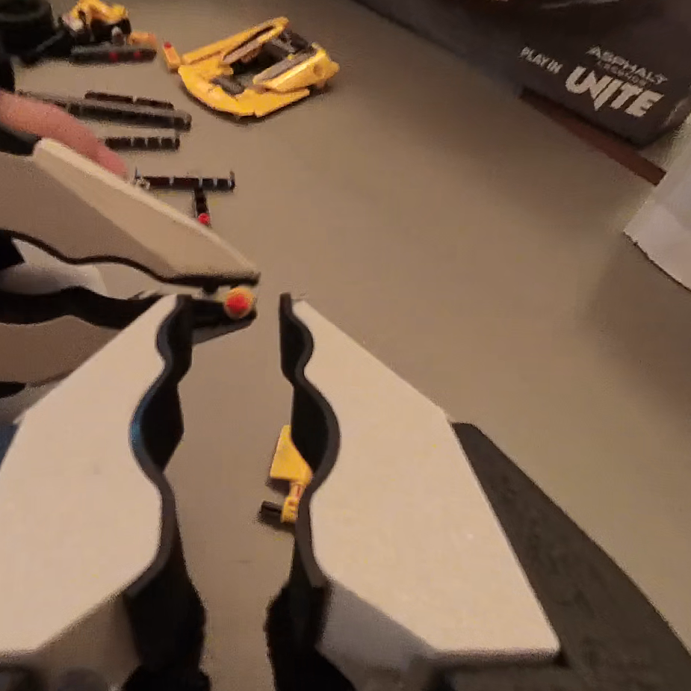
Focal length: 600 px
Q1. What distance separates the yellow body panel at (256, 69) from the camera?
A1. ~41.5 centimetres.

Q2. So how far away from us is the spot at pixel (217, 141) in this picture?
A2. ~35.8 centimetres.

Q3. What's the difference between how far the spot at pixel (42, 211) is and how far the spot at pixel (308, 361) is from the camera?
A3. ~2.2 centimetres.

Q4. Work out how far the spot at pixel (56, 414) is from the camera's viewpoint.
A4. ~9.0 centimetres.

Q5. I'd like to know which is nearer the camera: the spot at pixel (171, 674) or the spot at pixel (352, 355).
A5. The spot at pixel (352, 355).

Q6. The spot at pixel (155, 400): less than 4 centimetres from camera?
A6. No.

